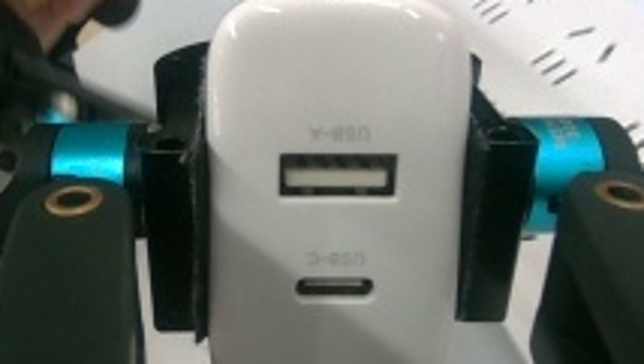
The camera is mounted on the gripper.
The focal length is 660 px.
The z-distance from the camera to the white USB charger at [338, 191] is 0.090 m.
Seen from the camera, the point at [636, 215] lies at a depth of 0.074 m.
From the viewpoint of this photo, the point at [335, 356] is 0.094 m away.
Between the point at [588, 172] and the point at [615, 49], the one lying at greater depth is the point at [615, 49].
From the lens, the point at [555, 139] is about 0.090 m away.
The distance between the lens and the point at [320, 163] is 0.088 m.
